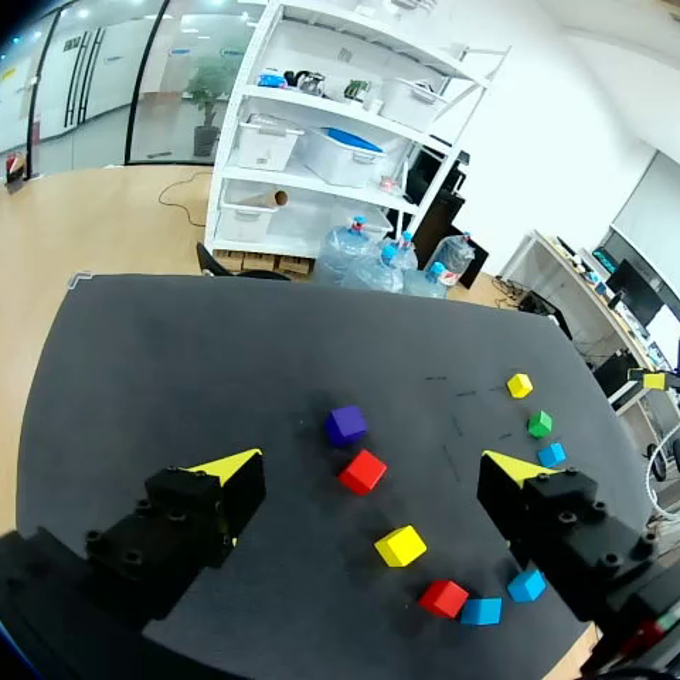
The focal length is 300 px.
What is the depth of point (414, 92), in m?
1.02
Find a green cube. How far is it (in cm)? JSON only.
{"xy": [541, 424], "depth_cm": 41.3}
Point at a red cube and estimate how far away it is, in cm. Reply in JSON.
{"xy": [361, 475], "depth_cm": 25.6}
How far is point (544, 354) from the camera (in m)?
0.64
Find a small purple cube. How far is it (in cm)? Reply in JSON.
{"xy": [346, 425], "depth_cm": 28.4}
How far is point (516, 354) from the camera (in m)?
0.58
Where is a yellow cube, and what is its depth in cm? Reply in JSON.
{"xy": [403, 546], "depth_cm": 22.0}
